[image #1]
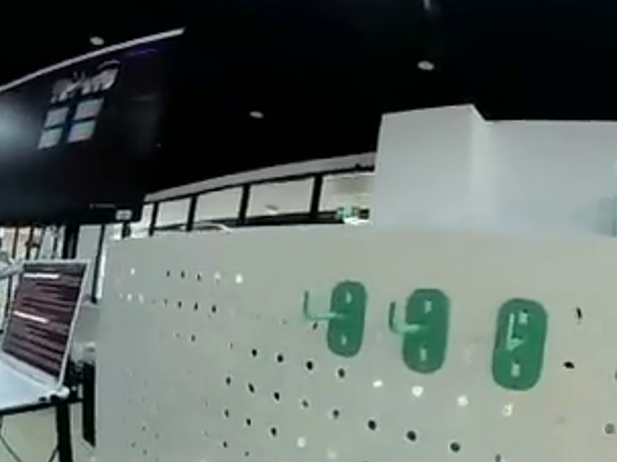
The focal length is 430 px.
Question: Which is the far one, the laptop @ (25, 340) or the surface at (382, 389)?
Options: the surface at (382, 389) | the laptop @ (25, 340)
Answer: the laptop @ (25, 340)

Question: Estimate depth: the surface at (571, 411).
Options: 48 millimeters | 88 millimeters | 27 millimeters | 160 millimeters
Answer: 160 millimeters

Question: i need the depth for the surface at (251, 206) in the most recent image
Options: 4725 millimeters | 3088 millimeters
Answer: 4725 millimeters

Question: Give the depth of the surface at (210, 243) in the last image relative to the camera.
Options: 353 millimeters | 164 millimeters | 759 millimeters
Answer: 353 millimeters

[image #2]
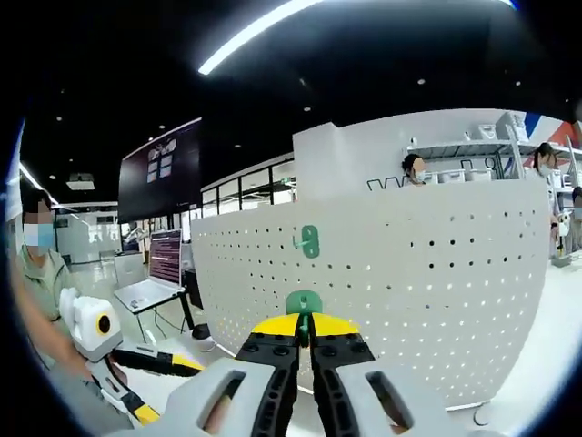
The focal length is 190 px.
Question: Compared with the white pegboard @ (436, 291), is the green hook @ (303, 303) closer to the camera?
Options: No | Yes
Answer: Yes

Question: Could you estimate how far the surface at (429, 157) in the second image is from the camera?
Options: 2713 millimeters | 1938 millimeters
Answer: 1938 millimeters

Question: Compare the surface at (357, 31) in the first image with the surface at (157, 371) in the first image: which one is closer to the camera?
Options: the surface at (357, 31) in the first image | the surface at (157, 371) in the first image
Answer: the surface at (157, 371) in the first image

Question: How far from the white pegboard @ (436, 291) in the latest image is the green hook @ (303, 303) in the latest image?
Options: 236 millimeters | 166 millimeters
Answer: 166 millimeters

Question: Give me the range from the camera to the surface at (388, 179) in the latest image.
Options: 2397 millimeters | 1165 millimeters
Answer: 2397 millimeters

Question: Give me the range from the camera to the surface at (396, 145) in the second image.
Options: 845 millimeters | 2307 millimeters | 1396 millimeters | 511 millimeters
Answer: 2307 millimeters

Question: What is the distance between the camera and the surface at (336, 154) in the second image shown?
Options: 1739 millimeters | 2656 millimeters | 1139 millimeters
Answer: 2656 millimeters

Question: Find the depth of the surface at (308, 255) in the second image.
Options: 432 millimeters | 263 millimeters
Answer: 263 millimeters

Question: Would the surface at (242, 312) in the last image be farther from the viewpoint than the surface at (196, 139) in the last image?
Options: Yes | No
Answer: No

